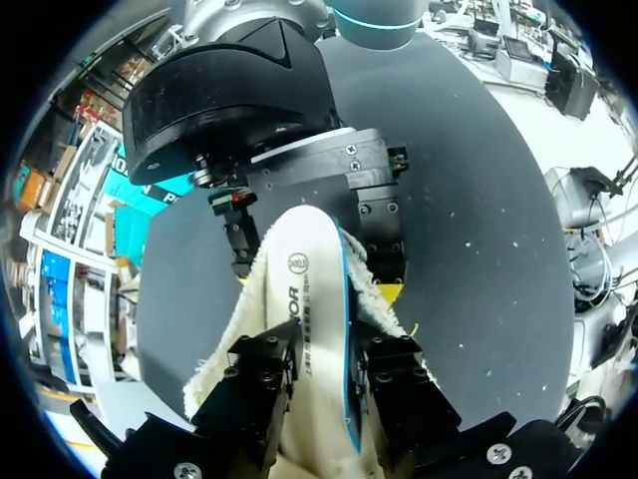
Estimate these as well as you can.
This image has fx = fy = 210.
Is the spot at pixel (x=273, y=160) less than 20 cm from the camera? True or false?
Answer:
true
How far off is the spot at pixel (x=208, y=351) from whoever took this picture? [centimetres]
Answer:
18.3 cm
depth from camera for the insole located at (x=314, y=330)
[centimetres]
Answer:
10.2 cm
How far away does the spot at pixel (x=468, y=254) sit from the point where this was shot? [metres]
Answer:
0.127 m
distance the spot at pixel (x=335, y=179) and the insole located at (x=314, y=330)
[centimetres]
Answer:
13.2 cm
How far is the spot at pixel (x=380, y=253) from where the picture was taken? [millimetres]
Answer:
103 mm
